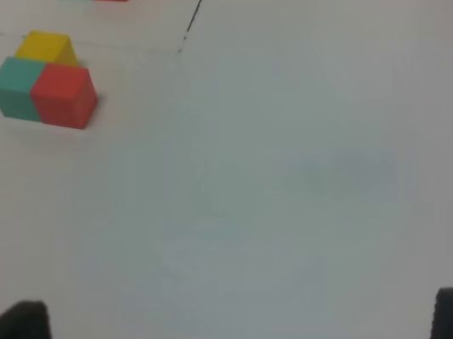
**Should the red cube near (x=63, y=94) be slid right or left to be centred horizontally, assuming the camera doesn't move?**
Right

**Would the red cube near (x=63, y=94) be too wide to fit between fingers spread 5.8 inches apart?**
No

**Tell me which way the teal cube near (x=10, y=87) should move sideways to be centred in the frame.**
Right

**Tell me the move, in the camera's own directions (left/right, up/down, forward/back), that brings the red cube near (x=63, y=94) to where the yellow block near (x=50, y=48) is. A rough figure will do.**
1 inch to the left / 2 inches up / 2 inches forward

